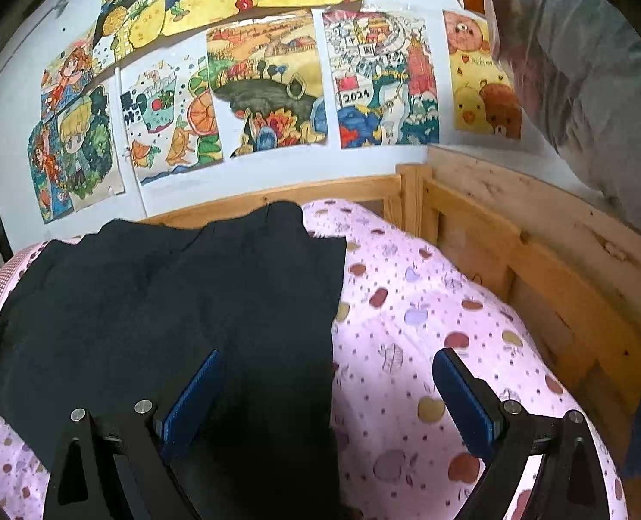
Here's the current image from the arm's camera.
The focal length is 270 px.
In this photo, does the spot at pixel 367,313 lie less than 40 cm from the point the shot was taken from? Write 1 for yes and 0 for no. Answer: 1
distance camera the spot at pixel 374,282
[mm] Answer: 236 mm.
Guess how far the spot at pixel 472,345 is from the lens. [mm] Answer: 152 mm.
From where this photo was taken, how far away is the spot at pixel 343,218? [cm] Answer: 36.5 cm.
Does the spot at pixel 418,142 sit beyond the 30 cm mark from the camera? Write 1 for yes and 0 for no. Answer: 1
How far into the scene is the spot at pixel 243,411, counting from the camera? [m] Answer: 0.126 m.
